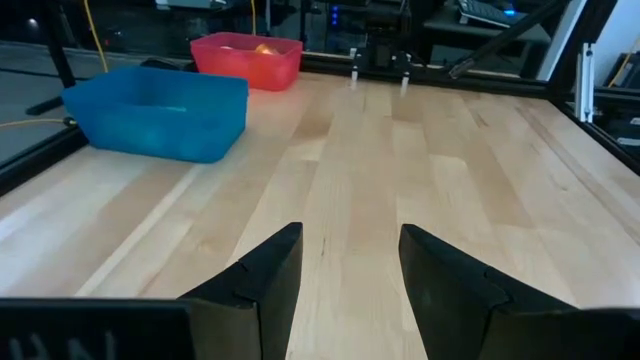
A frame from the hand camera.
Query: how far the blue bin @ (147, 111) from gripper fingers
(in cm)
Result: 32.5 centimeters, roughly.
